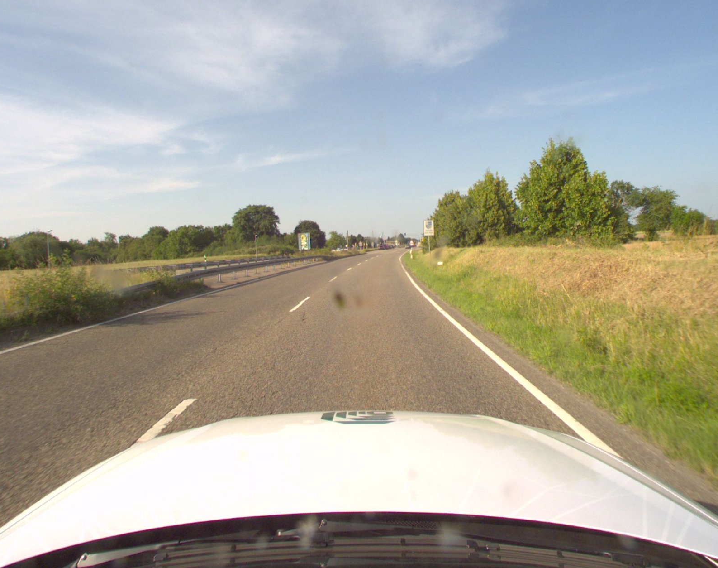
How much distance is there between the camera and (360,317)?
946 centimetres

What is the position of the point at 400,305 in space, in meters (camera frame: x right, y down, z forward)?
(1.04, 0.52, 11.25)

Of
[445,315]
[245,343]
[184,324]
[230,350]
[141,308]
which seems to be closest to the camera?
[230,350]

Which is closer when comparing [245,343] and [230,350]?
[230,350]

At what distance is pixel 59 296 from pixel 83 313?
1.80 feet

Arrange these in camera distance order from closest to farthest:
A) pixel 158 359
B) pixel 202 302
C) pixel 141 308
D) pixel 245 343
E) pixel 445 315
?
pixel 158 359 < pixel 245 343 < pixel 445 315 < pixel 141 308 < pixel 202 302

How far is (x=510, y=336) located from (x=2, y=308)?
899 cm

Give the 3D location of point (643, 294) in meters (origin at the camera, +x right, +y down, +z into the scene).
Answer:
(4.18, 0.13, 6.57)

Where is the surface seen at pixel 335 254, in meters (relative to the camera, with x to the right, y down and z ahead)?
(-3.07, -3.88, 56.36)

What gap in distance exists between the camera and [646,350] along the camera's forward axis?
5218 millimetres

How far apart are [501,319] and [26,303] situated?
915 cm

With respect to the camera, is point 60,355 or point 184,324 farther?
point 184,324

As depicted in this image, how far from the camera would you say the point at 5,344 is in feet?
23.6

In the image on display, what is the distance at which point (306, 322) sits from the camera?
8.96 metres

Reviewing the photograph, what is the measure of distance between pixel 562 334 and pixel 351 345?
3.11 metres

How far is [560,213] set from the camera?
18.4 m

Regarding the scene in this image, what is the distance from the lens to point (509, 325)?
7.47 metres

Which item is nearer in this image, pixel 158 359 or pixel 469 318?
pixel 158 359

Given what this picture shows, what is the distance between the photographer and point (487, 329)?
26.0ft

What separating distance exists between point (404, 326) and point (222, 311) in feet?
15.3

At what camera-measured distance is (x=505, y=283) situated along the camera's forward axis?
449 inches

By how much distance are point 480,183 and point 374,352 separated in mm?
30372

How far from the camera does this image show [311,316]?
967 cm
